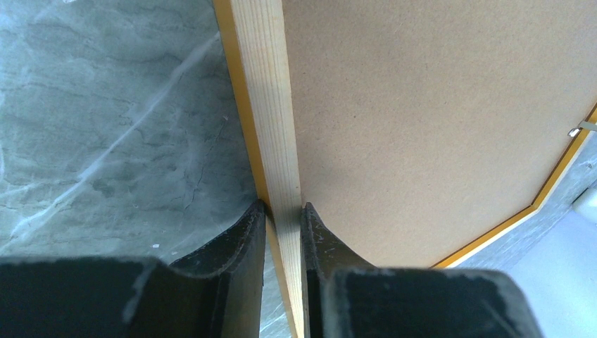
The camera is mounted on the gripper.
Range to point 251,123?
~111 mm
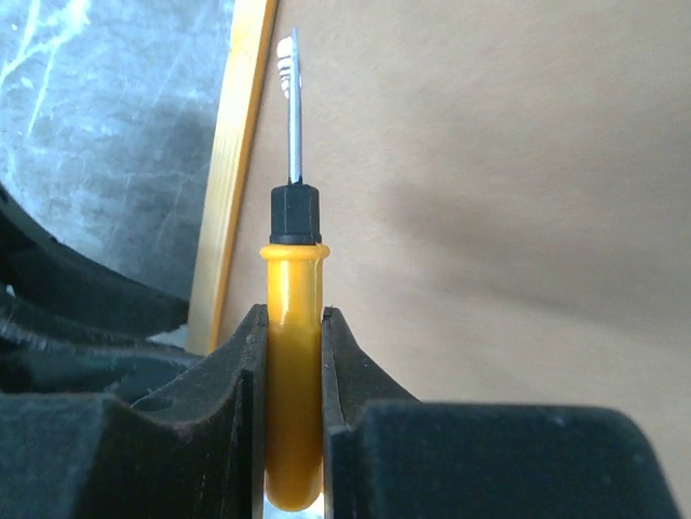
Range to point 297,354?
~120 mm
